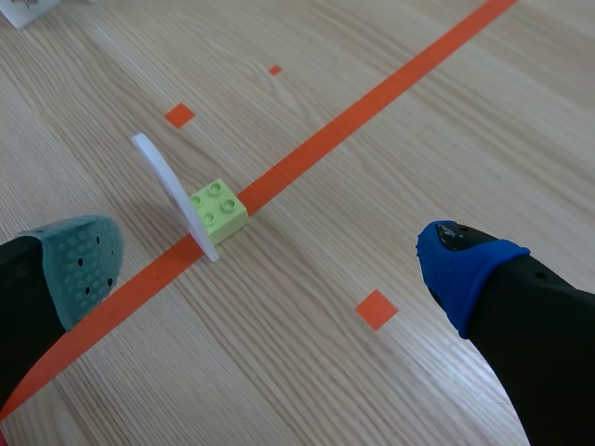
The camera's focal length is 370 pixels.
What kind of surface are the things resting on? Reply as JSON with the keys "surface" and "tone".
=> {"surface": "wood-grain", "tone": "light"}
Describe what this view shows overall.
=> Two dark gripper fingers, one with a teal tip and the other wrapped in blue, reach in from the sides over a wood-grain surface. Between them are a light green studded block and a thin white piece standing on edge against it. A long orange-red stripe and a few small squares of the same colour mark the surface.
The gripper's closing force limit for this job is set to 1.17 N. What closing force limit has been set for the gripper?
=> The closing force limit is set to 1.17 N.
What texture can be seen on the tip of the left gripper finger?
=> Small raised bumps and holes
When you look at this photo, can you tell me which of the two, the spot at pixel x=257, y=65 or the spot at pixel x=343, y=364, is positioned farther away from the camera that took it? Tell me briefly.
=> That's the spot at pixel x=257, y=65.
